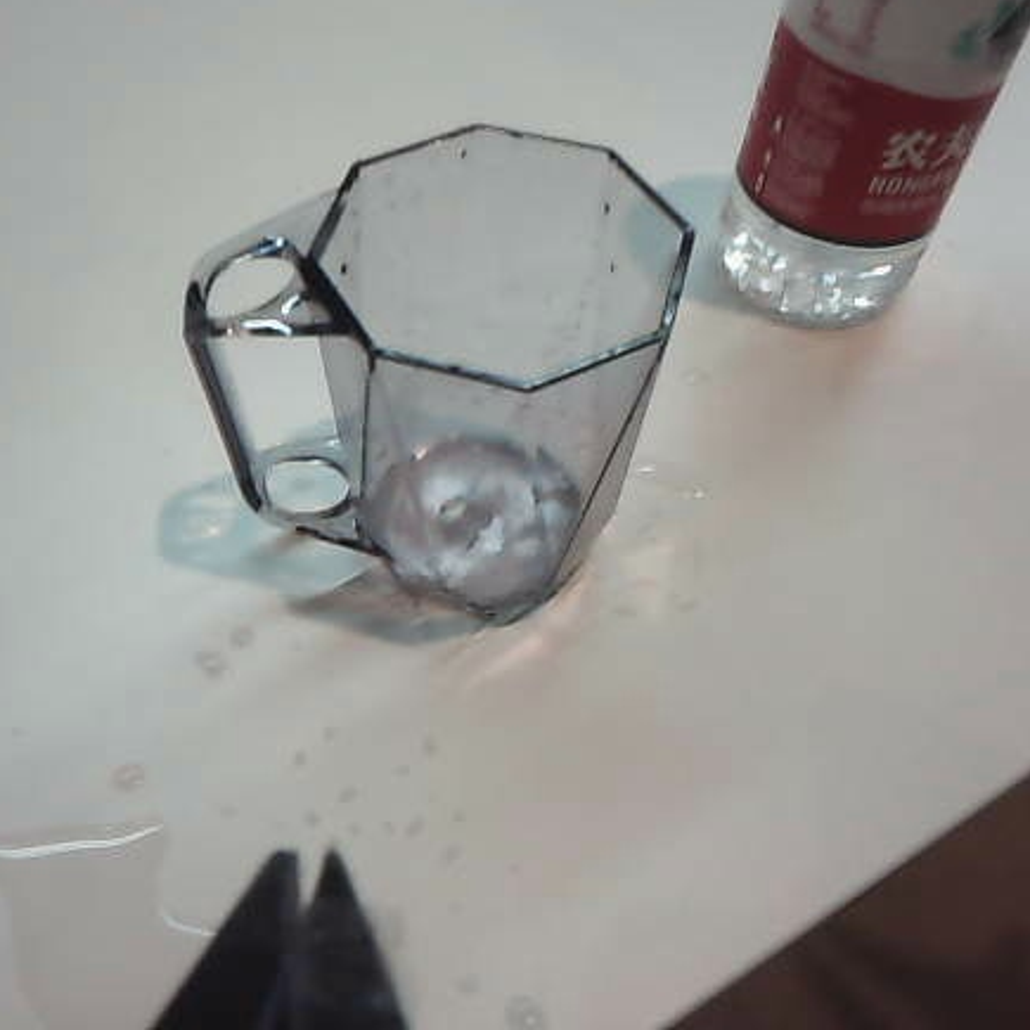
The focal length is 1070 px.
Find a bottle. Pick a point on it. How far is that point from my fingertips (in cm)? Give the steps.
Where the fingertips would meet: pixel (305, 895), depth ~ 9.5 cm
Bottle: pixel (889, 107), depth ~ 29.1 cm
Ahead = object depth - fingertip depth = 29.1 - 9.5 = 19.6 cm
Right of the fingertips ~ 13.8 cm
Down from the fingertips ~ -13.4 cm
Straight-line distance = sqrt(ahead**2 + right**2 + down**2) = sqrt(19.6**2 + 13.8**2 + (-13.4)**2) = 27.5 cm
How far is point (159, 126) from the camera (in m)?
0.423
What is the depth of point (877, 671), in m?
0.279
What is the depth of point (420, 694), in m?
0.274
